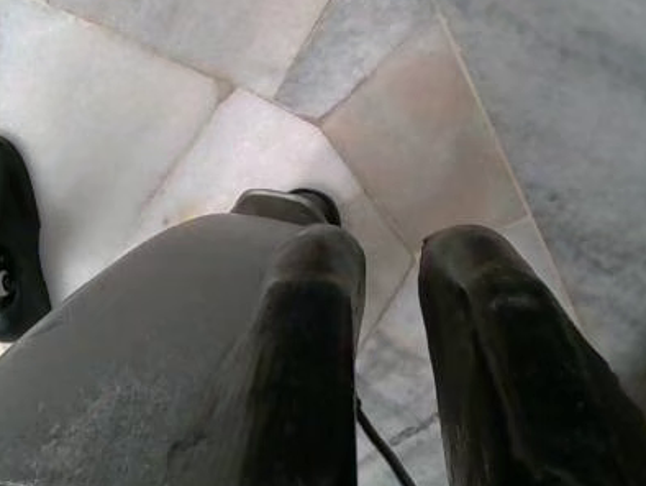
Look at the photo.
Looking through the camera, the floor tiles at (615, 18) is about 59.2 centimeters away.
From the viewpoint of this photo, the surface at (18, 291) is 63.2 centimeters away.
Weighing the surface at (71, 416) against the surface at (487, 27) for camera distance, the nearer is the surface at (71, 416).
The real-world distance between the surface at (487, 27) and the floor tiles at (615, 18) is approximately 12.0 centimeters.
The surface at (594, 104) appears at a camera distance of 60.5 centimeters.
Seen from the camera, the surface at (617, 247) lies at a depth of 62.5 centimeters.
